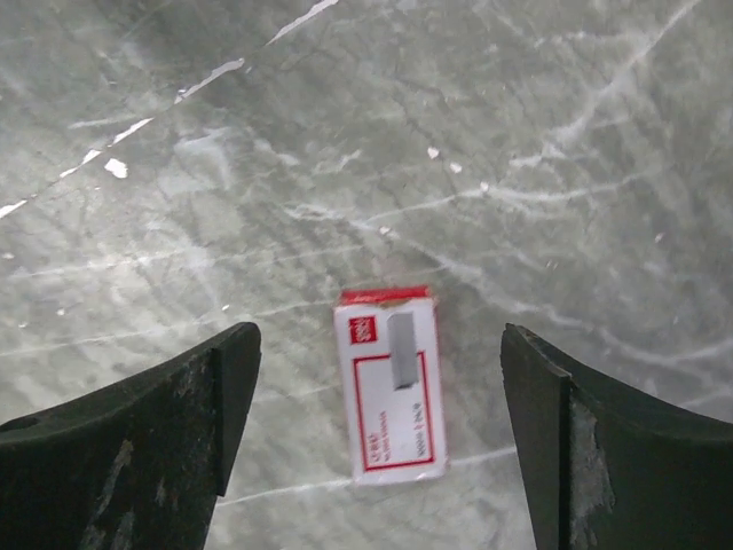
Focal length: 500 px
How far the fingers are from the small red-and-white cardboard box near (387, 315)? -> approx. 1.4 in
